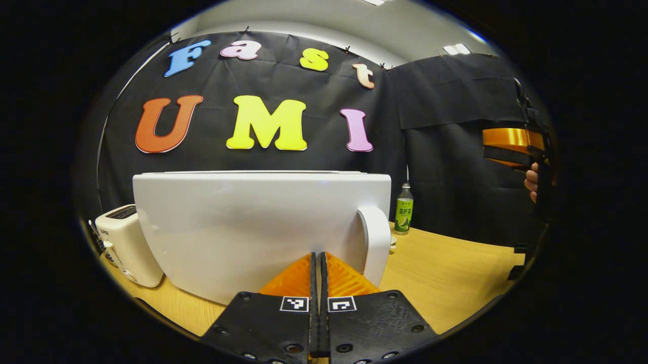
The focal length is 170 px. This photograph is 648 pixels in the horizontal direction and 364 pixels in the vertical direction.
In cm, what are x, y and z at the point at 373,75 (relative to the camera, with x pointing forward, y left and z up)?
(88.7, -37.2, 90.6)

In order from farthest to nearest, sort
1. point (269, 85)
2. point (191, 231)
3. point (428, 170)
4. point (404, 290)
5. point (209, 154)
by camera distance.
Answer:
point (428, 170) > point (269, 85) > point (209, 154) > point (404, 290) > point (191, 231)

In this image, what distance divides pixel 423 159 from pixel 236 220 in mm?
1020

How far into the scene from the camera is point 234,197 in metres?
0.119

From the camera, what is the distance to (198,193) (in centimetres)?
11.0

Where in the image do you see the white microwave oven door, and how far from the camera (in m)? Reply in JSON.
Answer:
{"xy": [253, 228], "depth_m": 0.124}

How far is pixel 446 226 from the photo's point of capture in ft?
2.455

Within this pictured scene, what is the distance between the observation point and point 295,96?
0.655 metres

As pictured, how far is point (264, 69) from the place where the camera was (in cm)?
56.4

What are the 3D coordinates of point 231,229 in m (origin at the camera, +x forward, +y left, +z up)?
(0.119, 0.079, -0.044)

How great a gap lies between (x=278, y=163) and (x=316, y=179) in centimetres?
51.8

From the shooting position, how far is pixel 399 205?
1.624 ft

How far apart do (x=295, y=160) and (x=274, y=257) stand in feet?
1.821

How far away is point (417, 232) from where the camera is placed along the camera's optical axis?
50.2cm

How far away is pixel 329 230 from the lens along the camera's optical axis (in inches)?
5.60

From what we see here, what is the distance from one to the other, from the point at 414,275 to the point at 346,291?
1.001 ft

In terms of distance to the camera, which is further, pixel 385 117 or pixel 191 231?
pixel 385 117

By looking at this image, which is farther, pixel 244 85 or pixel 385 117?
pixel 385 117

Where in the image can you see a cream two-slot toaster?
(127, 242)
